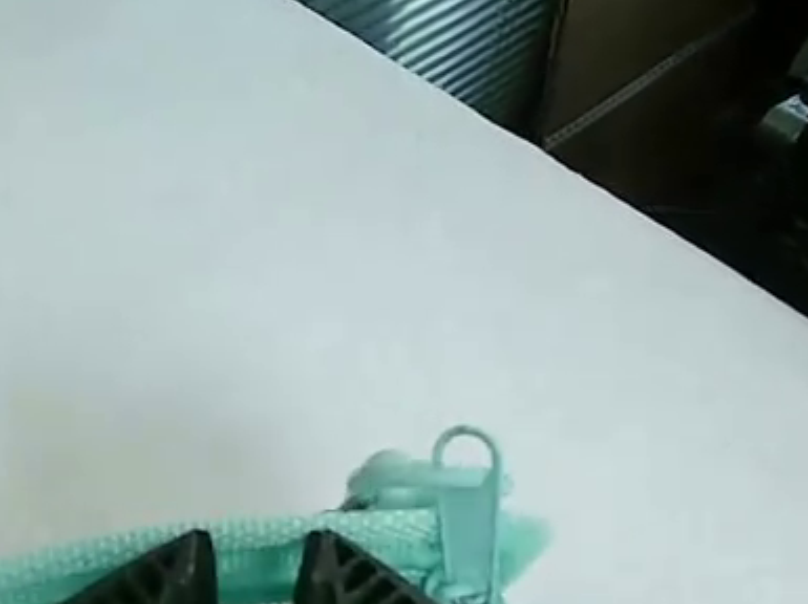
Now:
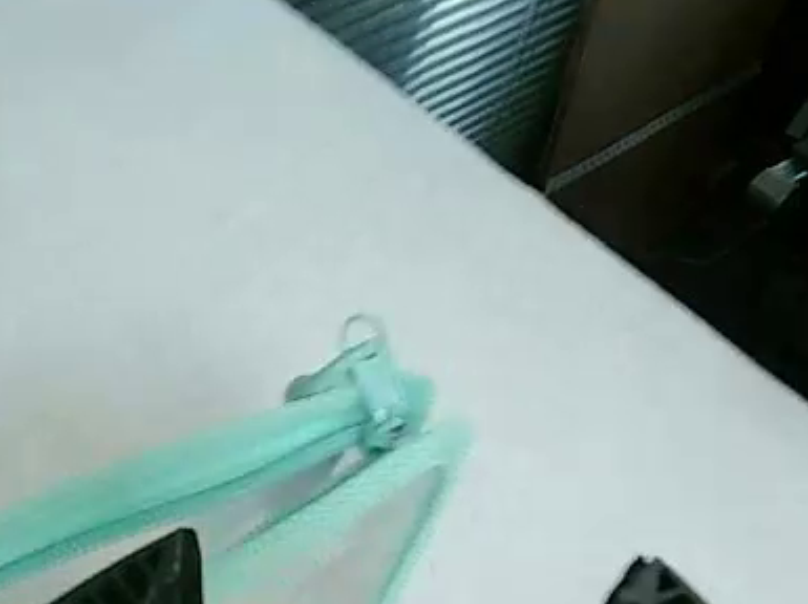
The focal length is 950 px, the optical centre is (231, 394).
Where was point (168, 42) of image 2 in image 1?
[121, 17]
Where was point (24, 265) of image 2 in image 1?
out of view
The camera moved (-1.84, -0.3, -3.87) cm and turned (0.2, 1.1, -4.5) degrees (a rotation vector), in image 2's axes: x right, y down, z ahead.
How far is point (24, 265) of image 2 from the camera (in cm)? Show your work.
Same point in image 1: out of view, so can't triangulate
Depth ~ 47.6 cm
